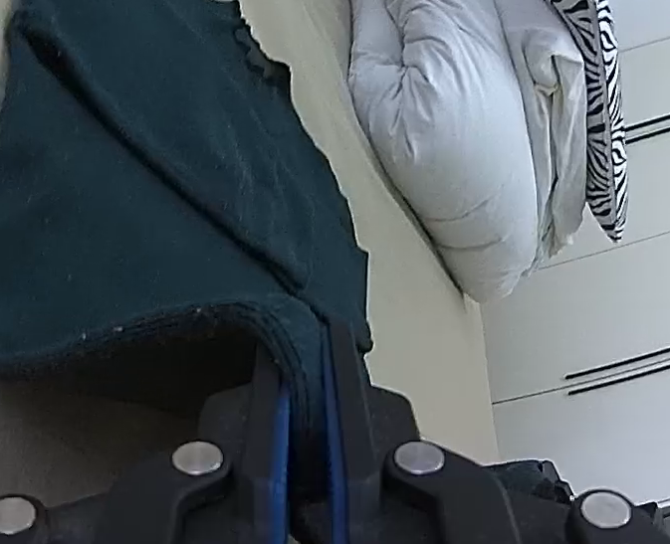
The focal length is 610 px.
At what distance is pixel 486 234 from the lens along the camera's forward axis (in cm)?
105.8

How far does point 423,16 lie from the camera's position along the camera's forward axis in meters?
0.90

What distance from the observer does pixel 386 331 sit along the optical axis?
784mm

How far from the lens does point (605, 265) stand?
217.1cm

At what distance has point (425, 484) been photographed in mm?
79

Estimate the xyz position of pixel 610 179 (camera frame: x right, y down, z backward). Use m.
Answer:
(0.509, -0.156, -1.036)

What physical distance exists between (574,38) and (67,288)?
0.89 metres

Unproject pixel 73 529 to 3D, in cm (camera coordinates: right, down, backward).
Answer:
(-3.4, 3.5, -7.1)

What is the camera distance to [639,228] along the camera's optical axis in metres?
2.17

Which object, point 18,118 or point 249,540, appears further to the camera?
point 18,118

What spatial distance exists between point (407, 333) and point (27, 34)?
0.69 metres

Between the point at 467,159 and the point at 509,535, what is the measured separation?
0.87m

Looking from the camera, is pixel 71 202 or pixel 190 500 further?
pixel 71 202

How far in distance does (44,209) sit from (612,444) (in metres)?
2.10

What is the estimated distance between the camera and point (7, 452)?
0.731 ft

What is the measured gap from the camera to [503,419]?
2115 millimetres

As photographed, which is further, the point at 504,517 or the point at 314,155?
the point at 314,155

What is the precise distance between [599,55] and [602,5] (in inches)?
3.21

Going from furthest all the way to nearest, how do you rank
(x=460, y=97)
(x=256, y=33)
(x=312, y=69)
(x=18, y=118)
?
(x=460, y=97)
(x=312, y=69)
(x=256, y=33)
(x=18, y=118)

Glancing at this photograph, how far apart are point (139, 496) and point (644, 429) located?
2199 mm

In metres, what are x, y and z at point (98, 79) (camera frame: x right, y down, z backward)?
(-0.132, -0.105, -0.309)

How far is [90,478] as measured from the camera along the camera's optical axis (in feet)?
0.87

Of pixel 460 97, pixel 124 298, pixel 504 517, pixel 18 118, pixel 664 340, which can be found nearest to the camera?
pixel 504 517
